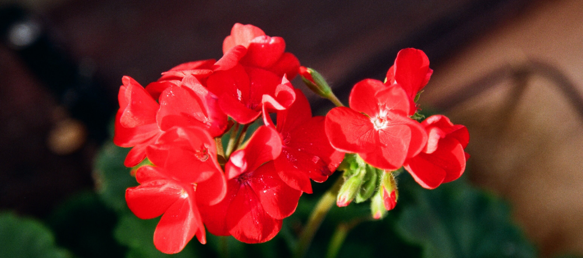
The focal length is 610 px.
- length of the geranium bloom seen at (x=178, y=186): 44 mm
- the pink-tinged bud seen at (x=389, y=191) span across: 5 mm
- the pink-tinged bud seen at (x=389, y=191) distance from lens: 233 mm
